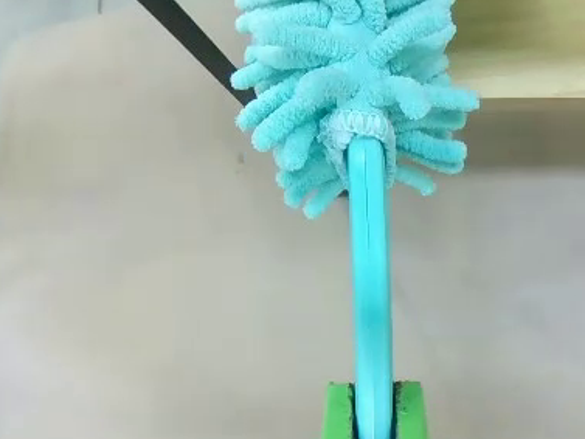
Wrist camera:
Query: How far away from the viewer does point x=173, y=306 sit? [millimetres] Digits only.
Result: 445
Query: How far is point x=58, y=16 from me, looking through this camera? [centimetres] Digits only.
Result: 180.2
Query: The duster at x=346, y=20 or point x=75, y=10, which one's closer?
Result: duster at x=346, y=20
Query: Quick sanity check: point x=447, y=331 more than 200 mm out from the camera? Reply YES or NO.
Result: YES
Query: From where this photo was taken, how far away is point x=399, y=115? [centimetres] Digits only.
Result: 14.3
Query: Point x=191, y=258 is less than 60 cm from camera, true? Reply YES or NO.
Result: YES
